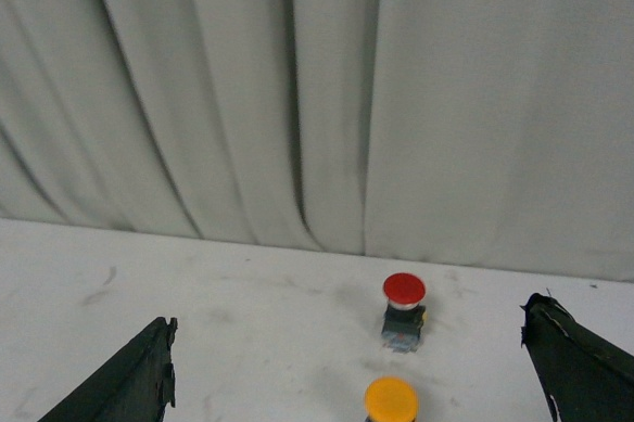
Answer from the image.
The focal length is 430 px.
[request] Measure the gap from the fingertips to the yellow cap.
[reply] Around 9.6 inches.
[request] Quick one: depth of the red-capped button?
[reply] Around 15.5 inches.
